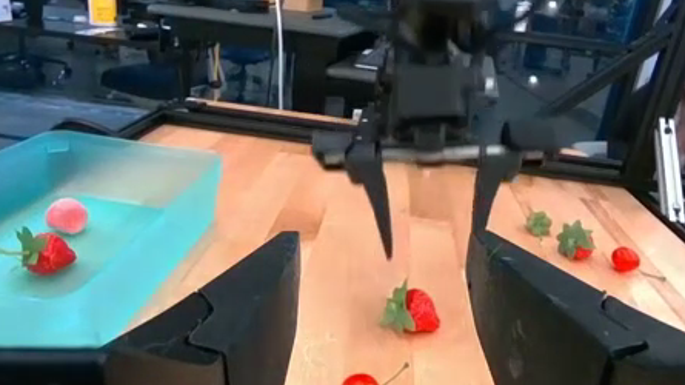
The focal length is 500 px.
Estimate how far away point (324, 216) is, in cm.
55.3
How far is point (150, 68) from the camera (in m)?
2.75
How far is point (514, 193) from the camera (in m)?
0.69
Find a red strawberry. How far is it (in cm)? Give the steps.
Pixel: (48, 256)
Edges: (28, 268), (47, 233)
Span in pixels = √((47 − 28)² + (268 − 233)²) = 40 px
Actual span ≈ 3.0 cm
Depth = focal length × actual span ÷ span in pixels = 500 × 3.0 ÷ 40 = 37.5 cm
